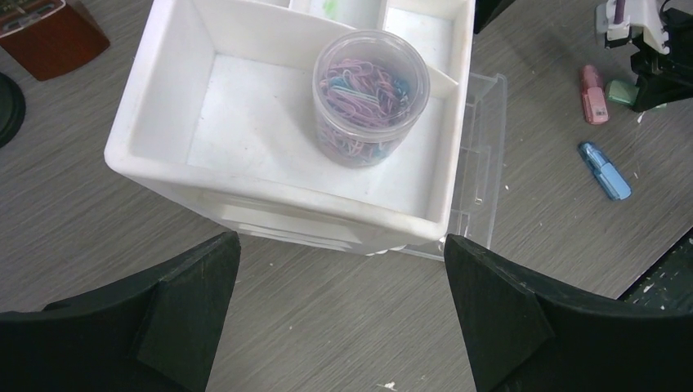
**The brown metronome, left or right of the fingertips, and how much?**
Maybe 12.5 inches left.

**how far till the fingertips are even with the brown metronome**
11.8 inches more.

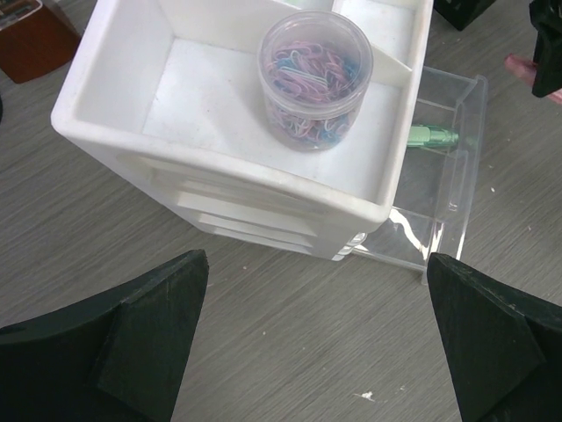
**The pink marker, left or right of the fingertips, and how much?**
Maybe 8.0 inches right.

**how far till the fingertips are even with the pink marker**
10.8 inches more.

